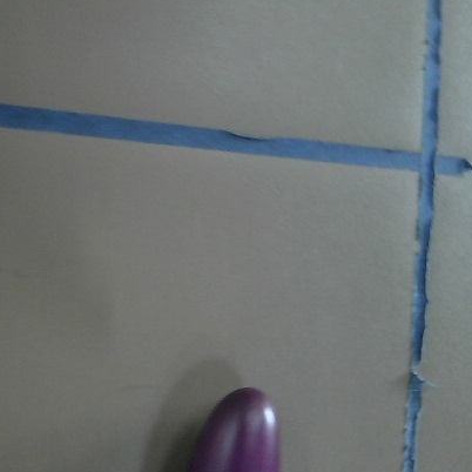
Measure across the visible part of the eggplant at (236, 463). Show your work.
Actual size ≈ 3.7 cm
Edges: (192, 459), (278, 468)
Size in pixels = √((278 − 192)² + (468 − 459)²) = 86 px
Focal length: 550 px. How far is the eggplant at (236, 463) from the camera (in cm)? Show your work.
Depth = focal length × actual size / size in pixels = 550 × 3.7 / 86 = 23.7 cm
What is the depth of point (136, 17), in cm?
24.5
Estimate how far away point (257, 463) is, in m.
0.223
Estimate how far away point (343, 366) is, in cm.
26.8
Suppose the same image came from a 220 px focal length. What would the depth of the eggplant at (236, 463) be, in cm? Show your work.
Depth = focal length × actual size / size in pixels = 220 × 3.7 / 86 = 9.5 cm
